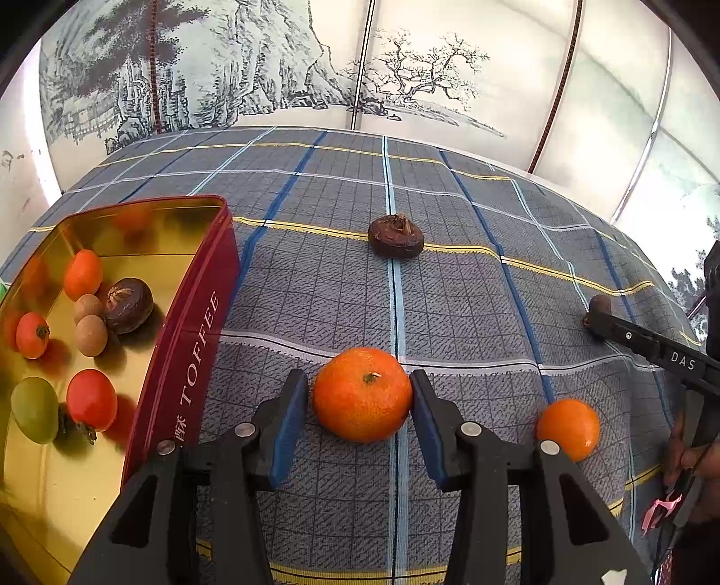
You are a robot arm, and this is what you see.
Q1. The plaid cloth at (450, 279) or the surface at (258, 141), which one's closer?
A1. The plaid cloth at (450, 279) sits closer.

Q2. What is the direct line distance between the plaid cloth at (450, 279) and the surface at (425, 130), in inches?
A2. approx 21.3 in

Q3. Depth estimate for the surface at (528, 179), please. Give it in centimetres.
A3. It's 45.2 cm away.

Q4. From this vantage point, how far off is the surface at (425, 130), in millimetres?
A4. Maybe 551 mm.

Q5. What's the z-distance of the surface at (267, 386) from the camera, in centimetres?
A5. 12.5 cm or so.

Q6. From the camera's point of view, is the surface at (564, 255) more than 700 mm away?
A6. No

